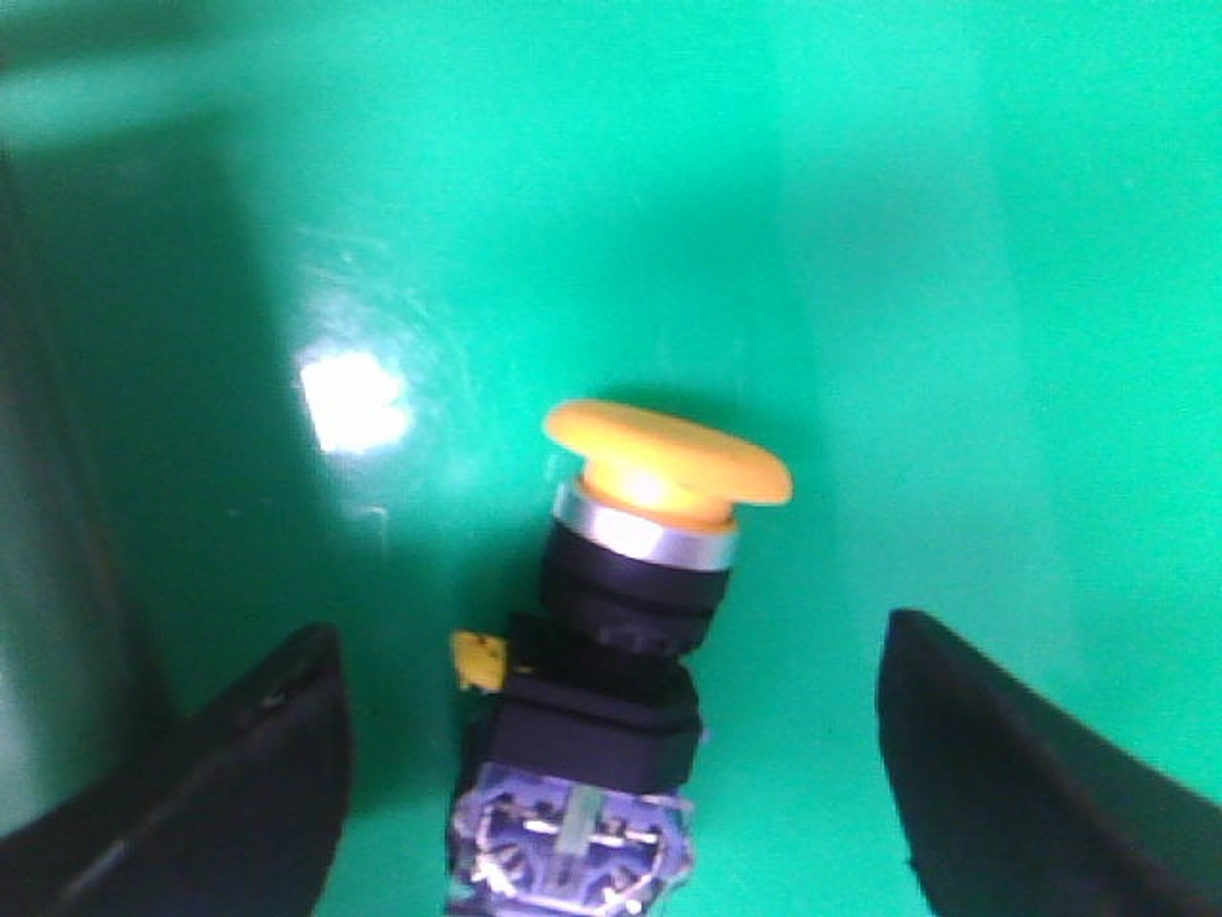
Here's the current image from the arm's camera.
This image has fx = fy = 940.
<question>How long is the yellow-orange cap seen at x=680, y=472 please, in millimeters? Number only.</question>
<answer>31</answer>
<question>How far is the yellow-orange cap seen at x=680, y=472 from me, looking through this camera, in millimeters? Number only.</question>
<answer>116</answer>
